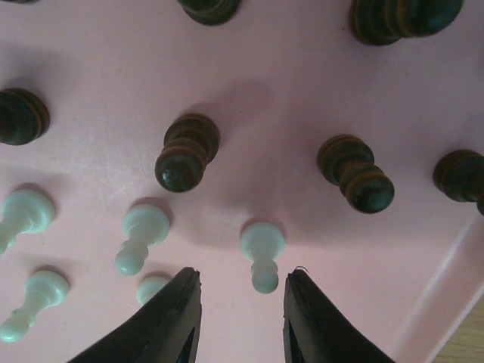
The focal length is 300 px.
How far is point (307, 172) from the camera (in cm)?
9.6
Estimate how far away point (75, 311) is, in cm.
12.6
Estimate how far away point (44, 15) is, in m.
0.08
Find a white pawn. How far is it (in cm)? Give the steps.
Position in the image: (262, 242)
Endpoints: (263, 222), (263, 293)
Apparent size = 293 - 222 = 71 px
True size ~ 2.4 cm
Distance = focal length * true size / apparent size = 300 * 2.4 / 71 = 10.1 cm
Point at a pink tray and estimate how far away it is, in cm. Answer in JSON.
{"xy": [283, 77], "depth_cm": 8.3}
